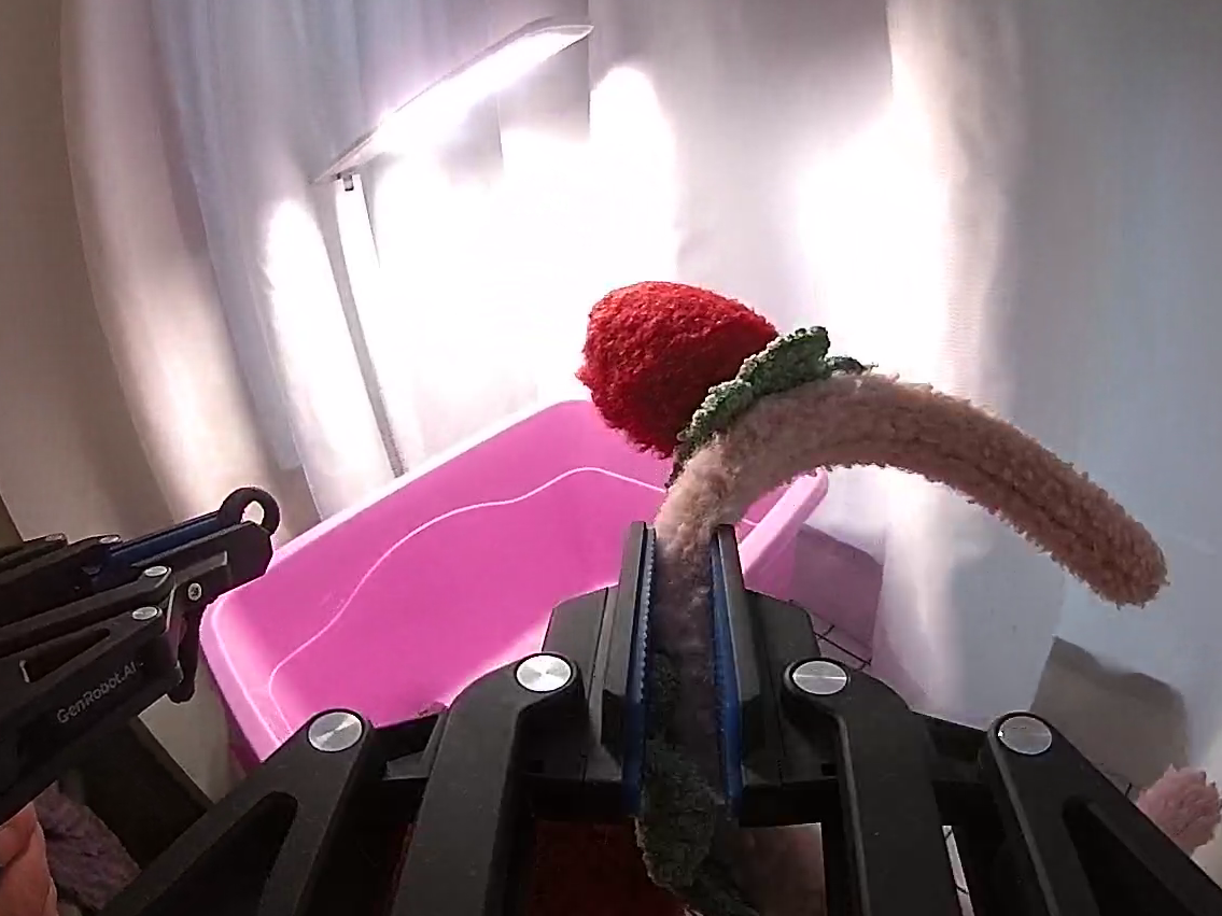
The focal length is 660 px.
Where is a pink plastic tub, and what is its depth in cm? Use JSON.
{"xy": [431, 586], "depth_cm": 45.8}
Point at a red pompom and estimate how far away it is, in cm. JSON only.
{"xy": [663, 343], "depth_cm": 17.1}
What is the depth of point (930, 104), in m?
0.231
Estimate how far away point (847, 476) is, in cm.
46.5
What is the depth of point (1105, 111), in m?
0.204
